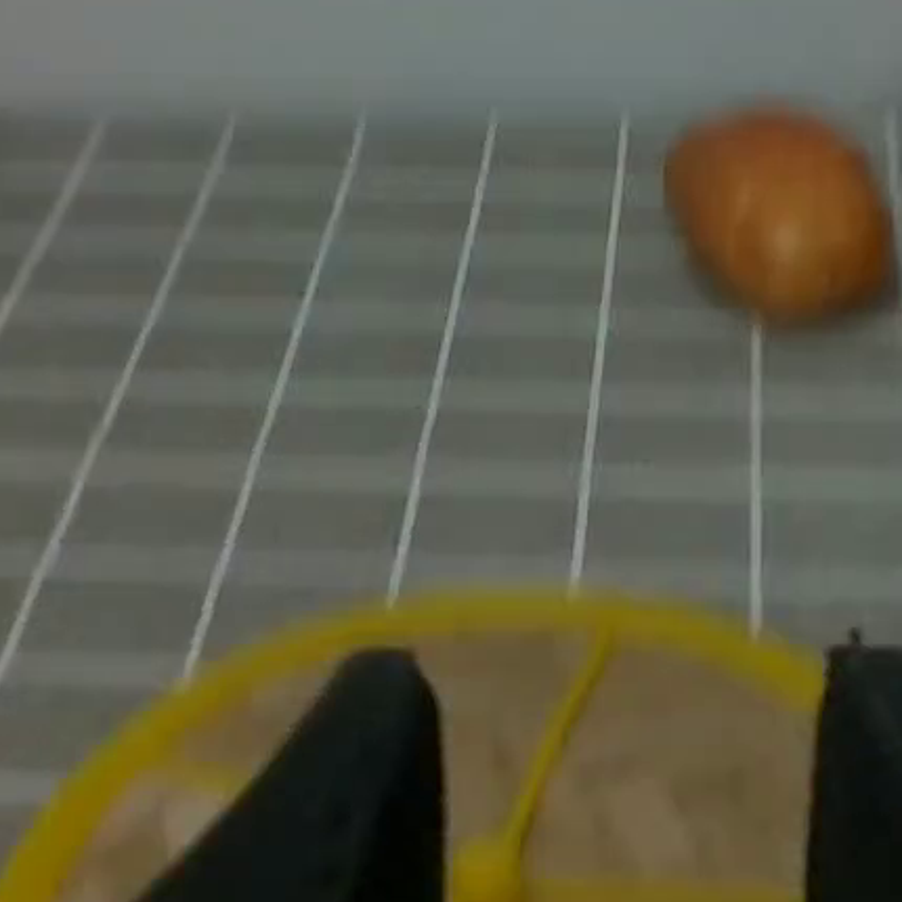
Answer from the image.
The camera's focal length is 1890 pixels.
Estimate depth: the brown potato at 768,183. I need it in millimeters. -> The camera is 547 mm from the brown potato at 768,183.
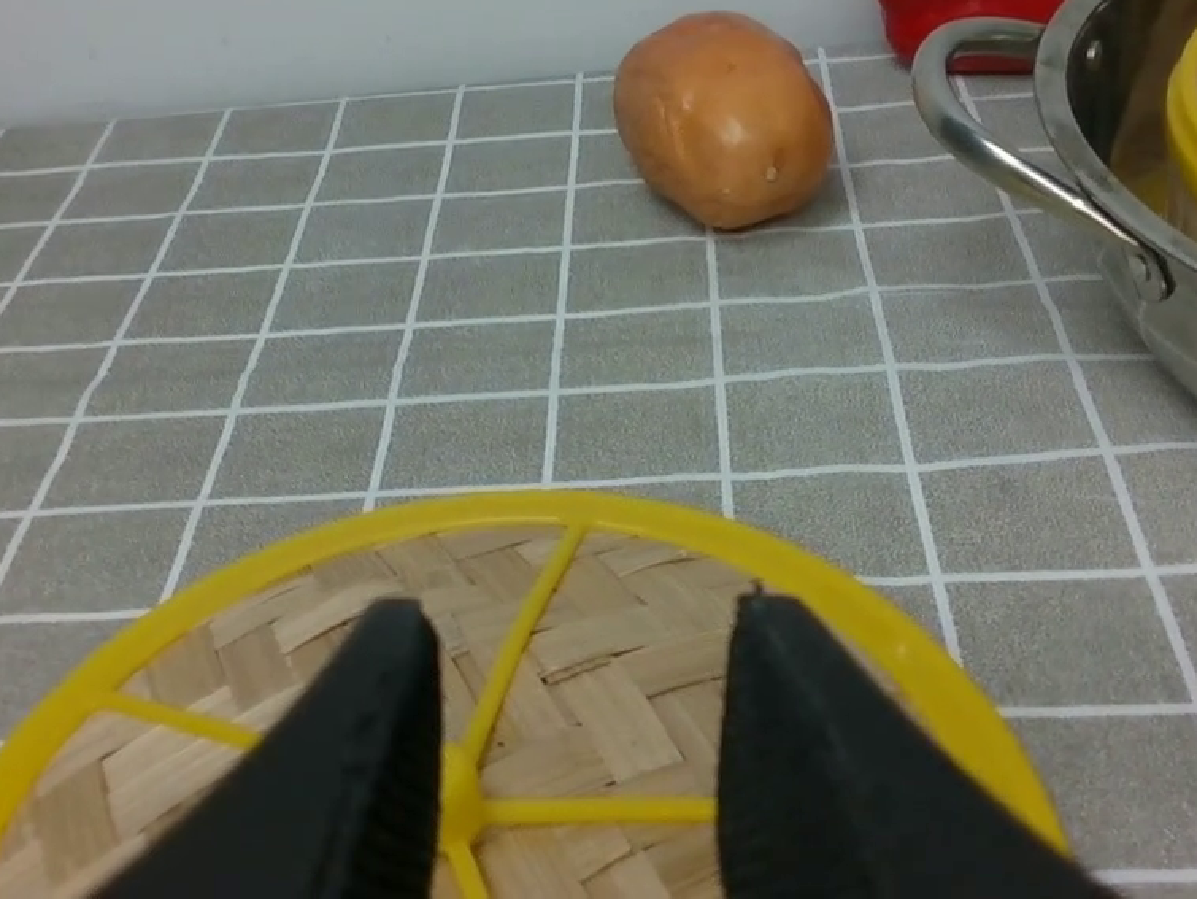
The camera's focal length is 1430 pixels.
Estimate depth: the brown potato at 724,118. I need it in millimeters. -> The camera is 426 mm from the brown potato at 724,118.
